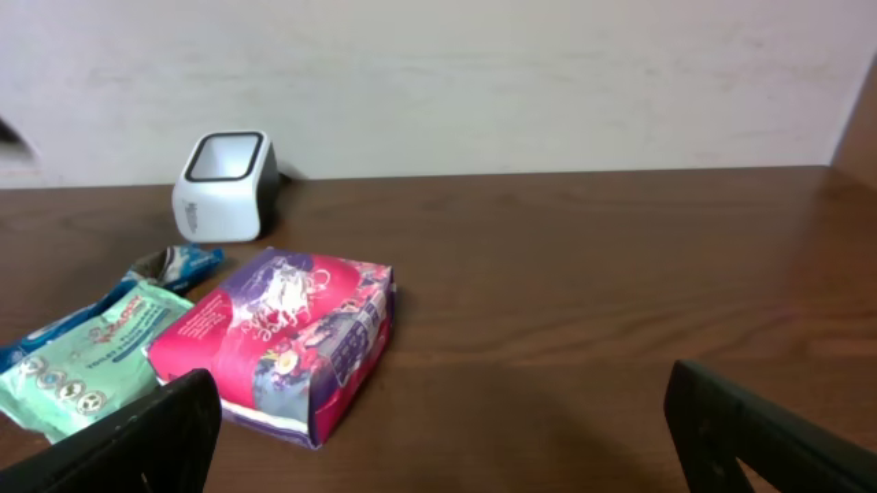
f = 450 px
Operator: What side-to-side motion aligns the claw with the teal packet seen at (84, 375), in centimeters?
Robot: Just about 22 cm to the left.
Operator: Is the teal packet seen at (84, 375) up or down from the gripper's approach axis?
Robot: Move the gripper down.
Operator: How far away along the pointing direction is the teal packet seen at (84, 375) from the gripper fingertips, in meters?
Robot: Still 0.14 m.
